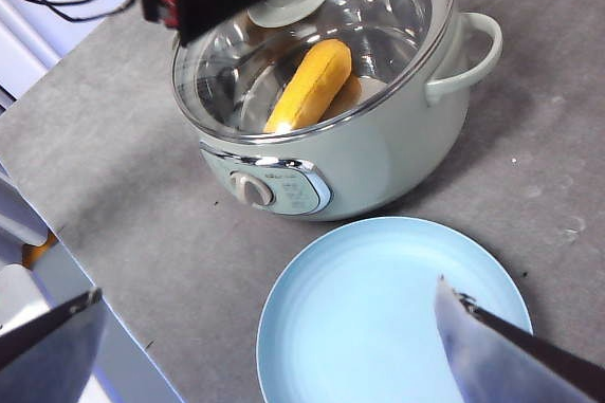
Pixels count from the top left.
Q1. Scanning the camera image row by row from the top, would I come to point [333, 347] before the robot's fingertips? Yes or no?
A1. No.

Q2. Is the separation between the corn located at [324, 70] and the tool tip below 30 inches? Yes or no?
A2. Yes

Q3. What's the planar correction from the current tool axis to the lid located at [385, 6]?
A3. Move the gripper 0.101 meters right and 0.086 meters up.

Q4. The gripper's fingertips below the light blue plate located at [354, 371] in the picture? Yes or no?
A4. No.

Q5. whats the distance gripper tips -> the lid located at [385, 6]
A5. About 0.379 meters from the lid located at [385, 6].

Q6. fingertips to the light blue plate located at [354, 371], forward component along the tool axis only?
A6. Roughly 0.179 meters ahead of the tips.

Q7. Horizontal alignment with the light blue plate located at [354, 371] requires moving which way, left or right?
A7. Confirmed: right.

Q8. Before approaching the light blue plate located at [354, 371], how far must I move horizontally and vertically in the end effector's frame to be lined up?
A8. Go 0.061 meters right and 0.175 meters down.

